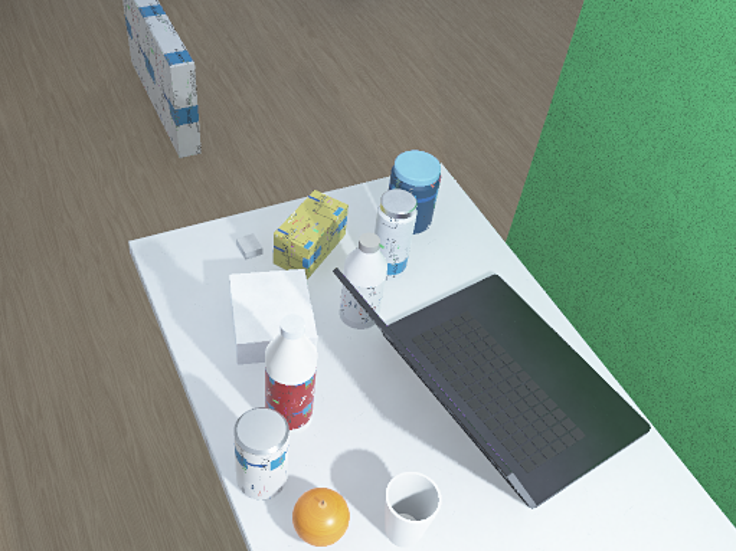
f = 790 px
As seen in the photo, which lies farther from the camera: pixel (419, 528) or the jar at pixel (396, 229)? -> The farther one is the jar at pixel (396, 229).
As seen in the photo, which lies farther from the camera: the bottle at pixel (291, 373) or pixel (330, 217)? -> The farther one is pixel (330, 217).
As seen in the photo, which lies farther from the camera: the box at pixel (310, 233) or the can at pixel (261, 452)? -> The farther one is the box.
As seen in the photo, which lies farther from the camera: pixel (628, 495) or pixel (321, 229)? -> The farther one is pixel (321, 229).
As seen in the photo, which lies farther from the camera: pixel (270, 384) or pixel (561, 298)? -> The farther one is pixel (561, 298).
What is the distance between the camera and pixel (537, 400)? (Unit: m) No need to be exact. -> It's roughly 1.14 meters from the lens.
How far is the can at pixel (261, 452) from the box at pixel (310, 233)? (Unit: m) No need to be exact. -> roughly 0.42 meters
